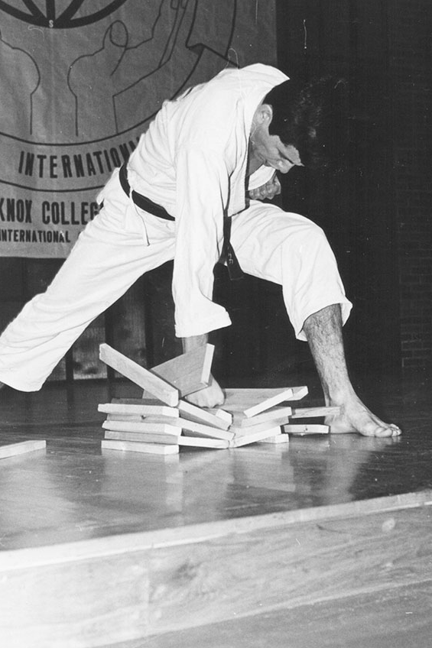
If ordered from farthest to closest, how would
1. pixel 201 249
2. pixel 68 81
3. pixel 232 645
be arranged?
pixel 68 81
pixel 201 249
pixel 232 645

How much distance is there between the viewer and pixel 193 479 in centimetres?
172

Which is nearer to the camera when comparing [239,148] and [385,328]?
[239,148]

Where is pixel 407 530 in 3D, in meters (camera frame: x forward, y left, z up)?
(1.45, -0.33, -0.36)

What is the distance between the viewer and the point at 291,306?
234 centimetres

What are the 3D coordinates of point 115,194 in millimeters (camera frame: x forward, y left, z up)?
(2627, 316, 408)

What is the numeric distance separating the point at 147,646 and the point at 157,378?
106cm

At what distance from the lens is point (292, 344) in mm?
6455

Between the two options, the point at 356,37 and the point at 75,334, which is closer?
the point at 75,334

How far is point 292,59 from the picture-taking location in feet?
20.6

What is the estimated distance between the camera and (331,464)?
1857 mm

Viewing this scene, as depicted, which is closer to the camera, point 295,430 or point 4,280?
point 295,430

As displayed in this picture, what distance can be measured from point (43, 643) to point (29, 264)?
491 centimetres

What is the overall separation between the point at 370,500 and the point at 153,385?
886mm

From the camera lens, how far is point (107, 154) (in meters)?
5.07

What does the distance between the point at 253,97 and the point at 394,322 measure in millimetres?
4661

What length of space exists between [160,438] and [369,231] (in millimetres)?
4731

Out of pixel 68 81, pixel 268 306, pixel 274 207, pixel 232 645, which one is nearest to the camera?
pixel 232 645

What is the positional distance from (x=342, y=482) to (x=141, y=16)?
165 inches

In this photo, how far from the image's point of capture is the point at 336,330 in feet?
7.62

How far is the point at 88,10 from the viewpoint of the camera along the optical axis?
4965 mm

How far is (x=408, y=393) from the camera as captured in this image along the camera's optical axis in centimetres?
424

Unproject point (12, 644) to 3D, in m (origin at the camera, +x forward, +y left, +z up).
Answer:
(1.14, 0.28, -0.44)
